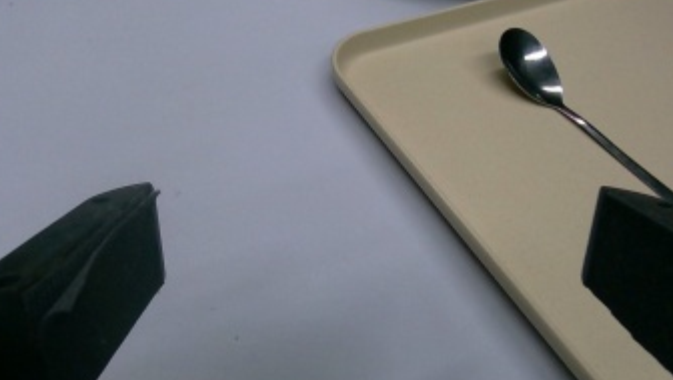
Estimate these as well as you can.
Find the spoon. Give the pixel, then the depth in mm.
(547, 89), 244 mm
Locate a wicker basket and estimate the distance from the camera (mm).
I don't see the wicker basket anywhere in the frame.
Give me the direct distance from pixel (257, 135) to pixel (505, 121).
133 mm.
